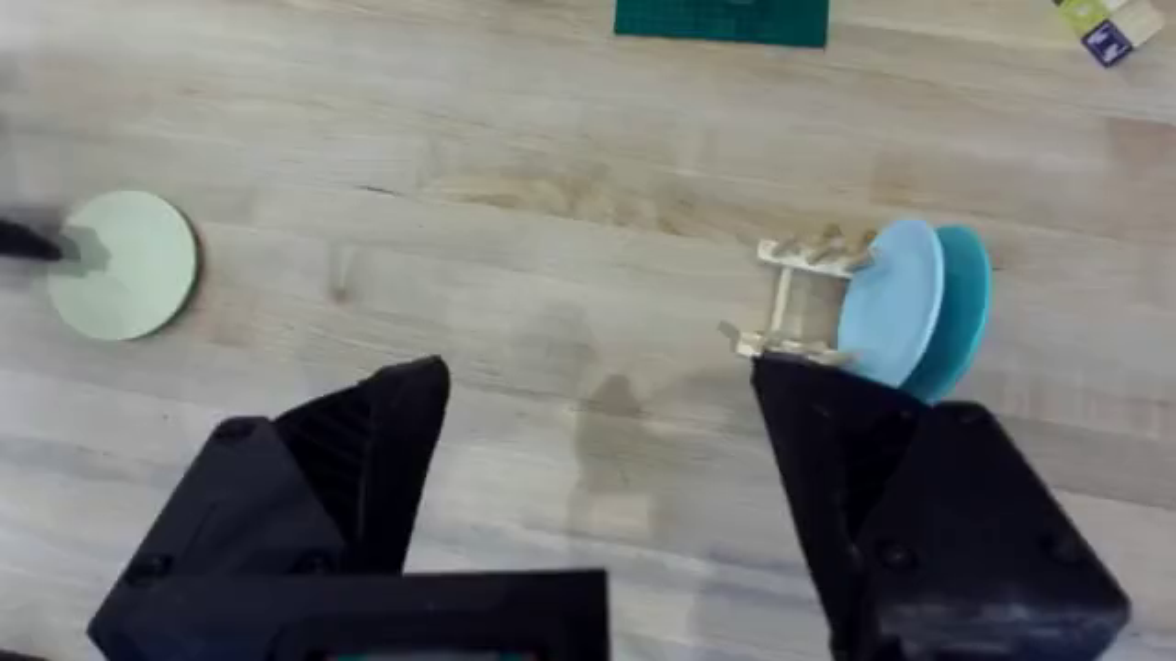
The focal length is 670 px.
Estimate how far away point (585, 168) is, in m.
0.51
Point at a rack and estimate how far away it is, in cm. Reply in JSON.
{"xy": [794, 303], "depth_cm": 48.2}
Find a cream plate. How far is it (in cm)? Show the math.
Position in the image: (127, 267)
Edge pixels: (123, 191), (123, 340)
Span in the image = 340 − 191 = 149 px
Actual span ≈ 11.6 cm
Distance from the camera = focal length × actual span / span in the image = 670 × 11.6 / 149 = 52.2 cm
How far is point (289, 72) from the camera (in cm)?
52.9
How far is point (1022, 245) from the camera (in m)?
0.48
